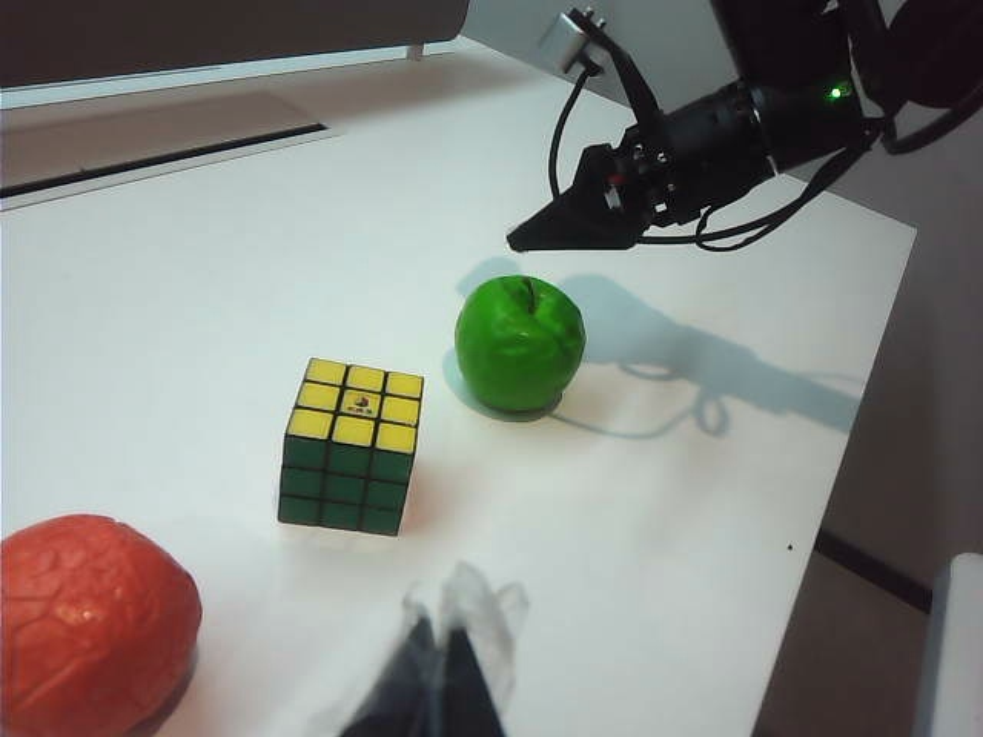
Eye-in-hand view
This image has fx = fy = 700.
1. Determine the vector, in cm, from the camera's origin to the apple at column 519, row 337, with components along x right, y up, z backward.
(0.9, 1.9, -39.2)
